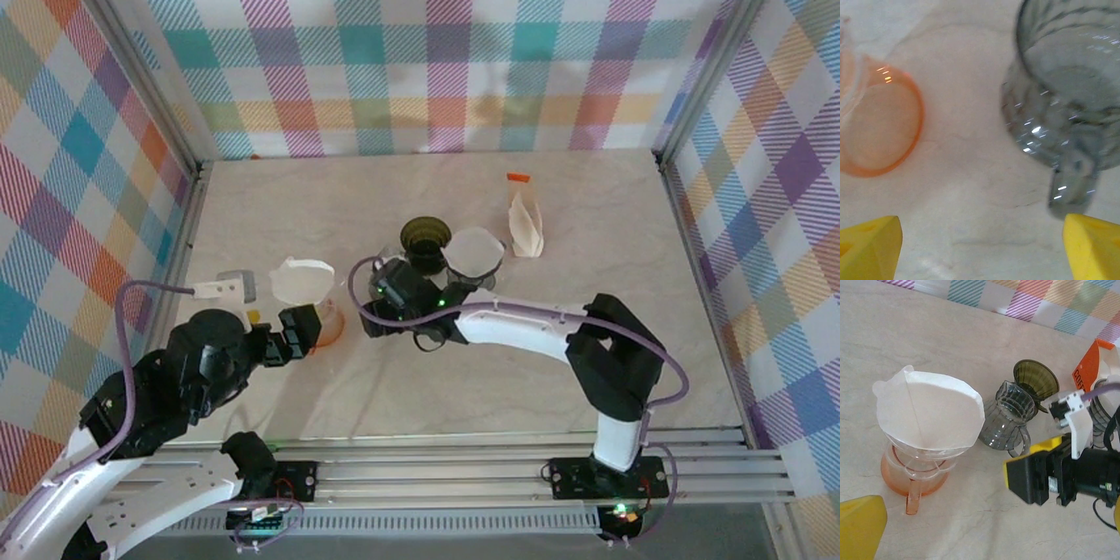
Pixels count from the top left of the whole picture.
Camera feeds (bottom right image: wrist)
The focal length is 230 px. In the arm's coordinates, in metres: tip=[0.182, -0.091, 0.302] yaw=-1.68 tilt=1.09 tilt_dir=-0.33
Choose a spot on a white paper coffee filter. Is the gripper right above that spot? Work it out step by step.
White paper coffee filter: pixel (929, 413)
Where the gripper would land: (918, 554)
Error right in the picture ≈ -0.030 m (measured parallel to the ground, though from here the point appears right of the landing spot)
Error up in the picture ≈ 0.123 m
Picture right, in the arm's axes = (cos(yaw), sin(yaw)) = (cos(-1.68), sin(-1.68)) = (-0.109, -0.994)
Picture up, in the arm's axes = (-sin(yaw), cos(yaw)) = (0.994, -0.109)
Move = error right × picture right + error up × picture up = -0.030 × (-0.109, -0.994) + 0.123 × (0.994, -0.109) = (0.126, 0.016) m
New position = tip + move = (0.182, -0.091) + (0.126, 0.016) = (0.308, -0.075) m
Length of the move = √(0.126² + 0.016²) = 0.127 m
Lined up (within 0.02 m)? 0.127 ≥ 0.02, so no
